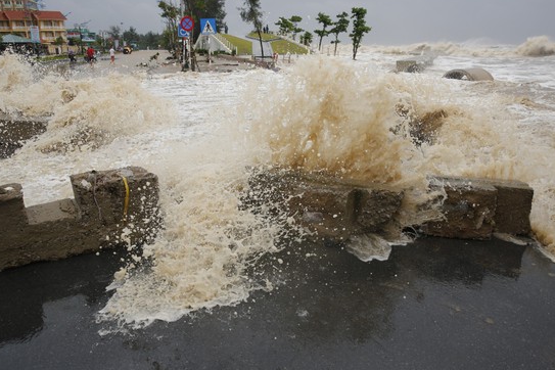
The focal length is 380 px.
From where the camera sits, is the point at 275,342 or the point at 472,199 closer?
the point at 275,342

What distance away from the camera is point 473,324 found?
2983mm

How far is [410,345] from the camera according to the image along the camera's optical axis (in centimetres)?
278

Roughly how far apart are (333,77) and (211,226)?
2.30m

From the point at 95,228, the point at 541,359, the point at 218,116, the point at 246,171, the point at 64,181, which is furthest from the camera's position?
the point at 218,116

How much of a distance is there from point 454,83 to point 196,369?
1595 centimetres

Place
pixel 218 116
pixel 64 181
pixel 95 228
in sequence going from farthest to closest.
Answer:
pixel 218 116 → pixel 64 181 → pixel 95 228

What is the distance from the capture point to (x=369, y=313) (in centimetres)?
310

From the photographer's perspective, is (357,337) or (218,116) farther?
(218,116)

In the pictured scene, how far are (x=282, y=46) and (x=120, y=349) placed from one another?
45935 mm

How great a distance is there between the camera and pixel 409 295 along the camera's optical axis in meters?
3.32

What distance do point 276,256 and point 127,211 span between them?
1.59m

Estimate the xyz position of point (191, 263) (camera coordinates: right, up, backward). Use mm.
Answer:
(-783, -713, -3519)

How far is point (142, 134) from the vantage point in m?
8.29

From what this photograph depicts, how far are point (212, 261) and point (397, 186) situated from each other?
2.20 meters

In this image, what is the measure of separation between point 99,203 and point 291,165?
86.0 inches

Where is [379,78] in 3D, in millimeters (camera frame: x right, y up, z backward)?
(1237, 1293, -4511)

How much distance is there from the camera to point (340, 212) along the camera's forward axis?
160 inches

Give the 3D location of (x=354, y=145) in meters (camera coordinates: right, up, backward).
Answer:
(0.93, 0.48, -4.55)

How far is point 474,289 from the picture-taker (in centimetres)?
342

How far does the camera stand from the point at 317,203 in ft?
13.4

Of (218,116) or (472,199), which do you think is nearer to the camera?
(472,199)

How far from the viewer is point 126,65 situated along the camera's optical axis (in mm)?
28513
